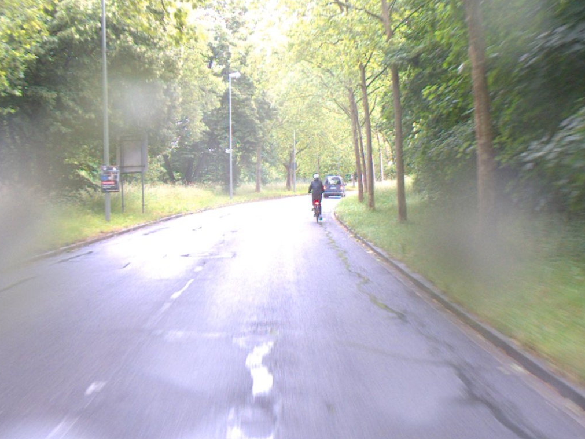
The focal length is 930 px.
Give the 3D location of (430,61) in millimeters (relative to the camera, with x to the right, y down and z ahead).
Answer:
(3862, -4208, 25998)

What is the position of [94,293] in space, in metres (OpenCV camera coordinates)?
(-2.82, 1.01, 13.33)

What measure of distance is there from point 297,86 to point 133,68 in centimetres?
2237

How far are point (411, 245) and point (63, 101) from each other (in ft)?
67.2

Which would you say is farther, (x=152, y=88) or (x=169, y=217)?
(x=169, y=217)

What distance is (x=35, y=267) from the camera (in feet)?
60.0

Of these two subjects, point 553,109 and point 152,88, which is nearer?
point 553,109

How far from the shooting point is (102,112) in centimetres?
3597

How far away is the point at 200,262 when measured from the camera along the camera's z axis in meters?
18.1

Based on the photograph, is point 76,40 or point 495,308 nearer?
point 495,308

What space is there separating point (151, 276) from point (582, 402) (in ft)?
33.6

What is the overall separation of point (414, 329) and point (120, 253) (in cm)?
1215

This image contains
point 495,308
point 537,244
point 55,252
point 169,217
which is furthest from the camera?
point 169,217

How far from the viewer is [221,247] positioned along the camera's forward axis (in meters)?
22.3

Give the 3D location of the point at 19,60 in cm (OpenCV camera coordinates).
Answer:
(-981, -544, 3337)

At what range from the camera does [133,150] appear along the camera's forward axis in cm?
3838

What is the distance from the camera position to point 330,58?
4496 cm

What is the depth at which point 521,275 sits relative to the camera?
11.9 meters

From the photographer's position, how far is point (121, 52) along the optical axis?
3593cm

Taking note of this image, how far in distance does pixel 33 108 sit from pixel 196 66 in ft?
69.5

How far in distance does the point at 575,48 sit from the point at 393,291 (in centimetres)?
428

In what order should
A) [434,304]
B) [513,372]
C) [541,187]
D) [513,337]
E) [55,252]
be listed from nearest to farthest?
1. [513,372]
2. [513,337]
3. [434,304]
4. [541,187]
5. [55,252]

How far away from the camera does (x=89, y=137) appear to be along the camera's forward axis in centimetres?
3640
